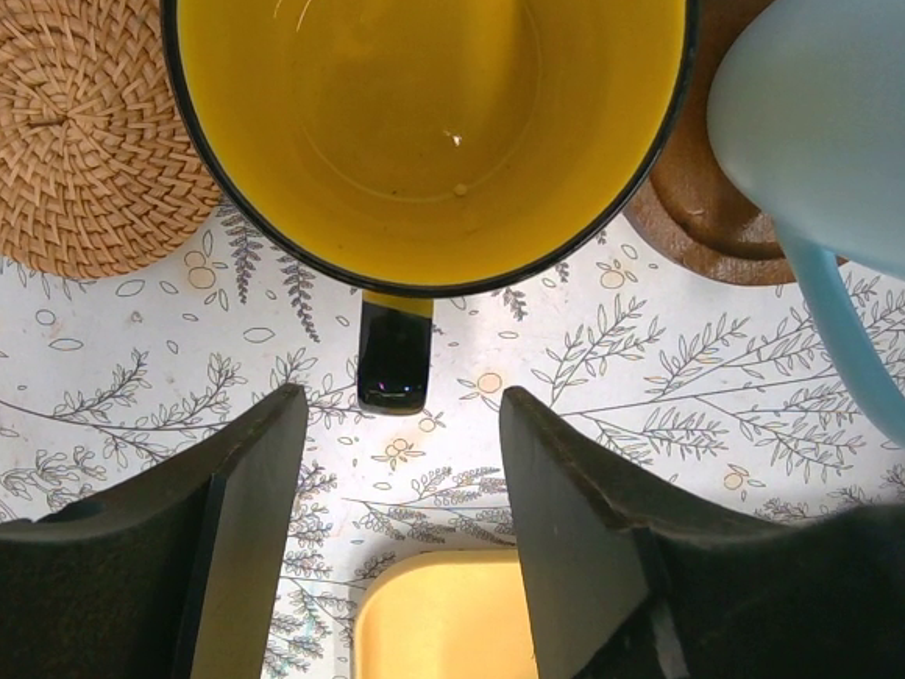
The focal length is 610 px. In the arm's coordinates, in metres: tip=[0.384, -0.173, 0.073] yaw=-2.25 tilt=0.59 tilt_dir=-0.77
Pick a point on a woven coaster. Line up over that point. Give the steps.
Woven coaster: pixel (53, 145)
Where the gripper would land: (392, 324)
Error right in the picture ≈ -0.103 m
Error up in the picture ≈ 0.059 m
Picture right, in the arm's axes = (cos(yaw), sin(yaw)) = (cos(-2.25), sin(-2.25)) = (-0.628, -0.778)
Picture up, in the arm's axes = (-sin(yaw), cos(yaw)) = (0.778, -0.628)
Move = error right × picture right + error up × picture up = -0.103 × (-0.628, -0.778) + 0.059 × (0.778, -0.628) = (0.111, 0.043) m
Goal = tip + move = (0.384, -0.173) + (0.111, 0.043) = (0.495, -0.130) m
Length of the move = √(0.111² + 0.043²) = 0.119 m
Lined up before moving (within 0.02 m)? 0.119 ≥ 0.02, so no
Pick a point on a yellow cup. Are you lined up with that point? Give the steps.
Yellow cup: pixel (428, 111)
Where the gripper would land: (392, 324)
Error right in the picture ≈ 0.010 m
Error up in the picture ≈ 0.069 m
Picture right, in the arm's axes = (cos(yaw), sin(yaw)) = (cos(-2.25), sin(-2.25)) = (-0.628, -0.778)
Picture up, in the arm's axes = (-sin(yaw), cos(yaw)) = (0.778, -0.628)
Move = error right × picture right + error up × picture up = 0.010 × (-0.628, -0.778) + 0.069 × (0.778, -0.628) = (0.047, -0.051) m
Goal = tip + move = (0.384, -0.173) + (0.047, -0.051) = (0.431, -0.224) m
Length of the move = √(0.047² + (-0.051)²) = 0.069 m
Lined up (within 0.02 m)? 0.069 ≥ 0.02, so no
